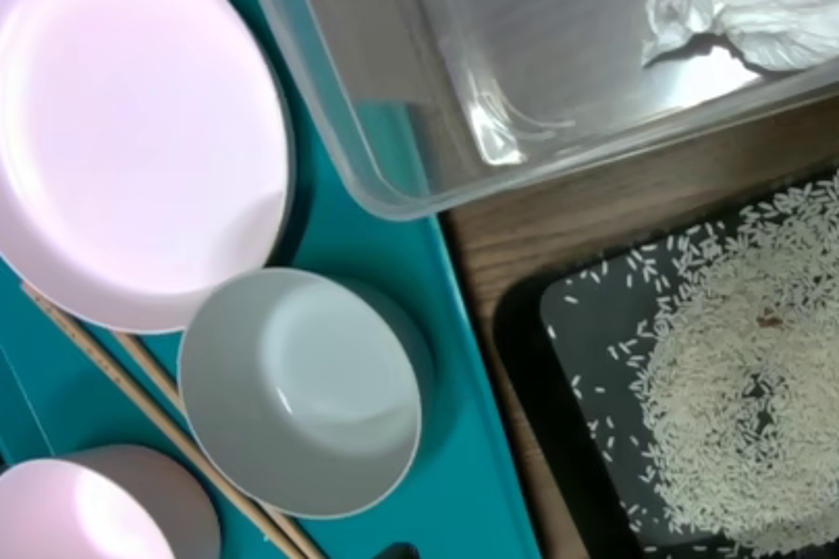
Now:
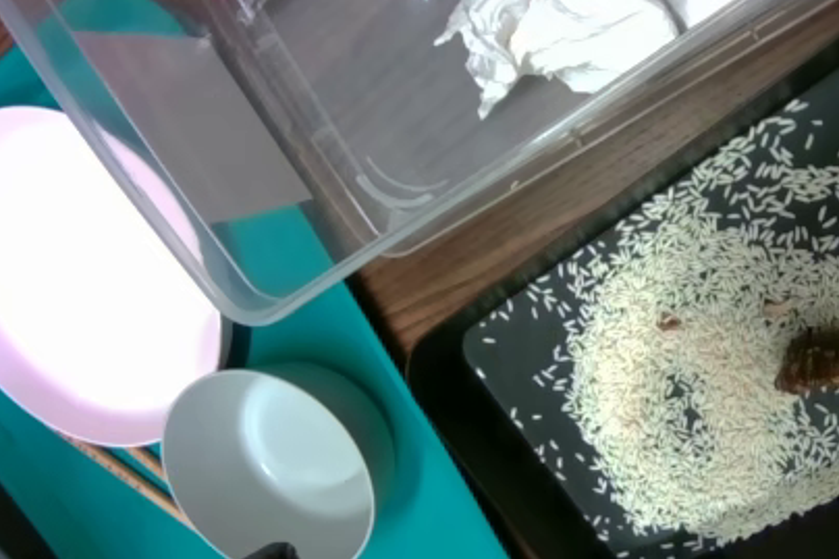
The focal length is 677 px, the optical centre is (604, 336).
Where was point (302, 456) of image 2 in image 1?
[324, 381]
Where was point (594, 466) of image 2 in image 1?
[647, 453]
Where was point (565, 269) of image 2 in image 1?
[676, 243]
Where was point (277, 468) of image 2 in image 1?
[290, 390]
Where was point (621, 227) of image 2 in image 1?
[747, 213]
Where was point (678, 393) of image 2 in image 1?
[757, 394]
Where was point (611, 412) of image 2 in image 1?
[683, 400]
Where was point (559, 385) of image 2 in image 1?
[634, 361]
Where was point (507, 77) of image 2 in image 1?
[696, 27]
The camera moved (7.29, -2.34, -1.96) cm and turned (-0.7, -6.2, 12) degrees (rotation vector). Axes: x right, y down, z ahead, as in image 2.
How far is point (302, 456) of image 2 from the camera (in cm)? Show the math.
In image 1: (324, 381)
Lens distortion: small
Corrected for the turn = (324, 381) rotated by (0.7, 6.2, -12) degrees = (420, 419)
Parallax in x = 420 − 302 = 118 px
Pixels from centre = 420 − 604 = -184 px
Depth = (focal length × move right − pixels from centre × move ahead) / parallax = (677 × 7.29 − (-184) × (-1.96)) / 118 = (4935.33 − 360.64) / 118 = 4574.69 / 118 = 38.8 cm
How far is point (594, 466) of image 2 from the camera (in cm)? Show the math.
In image 1: (647, 453)
Lens distortion: small
Corrected for the turn = (647, 453) rotated by (0.7, 6.2, -12) degrees = (744, 427)
Parallax in x = 744 − 594 = 150 px
Pixels from centre = 744 − 604 = 140 px
Depth = (focal length × move right − pixels from centre × move ahead) / parallax = (677 × 7.29 − 140 × (-1.96)) / 150 = (4935.33 − (-274.4)) / 150 = 5209.73 / 150 = 34.7 cm
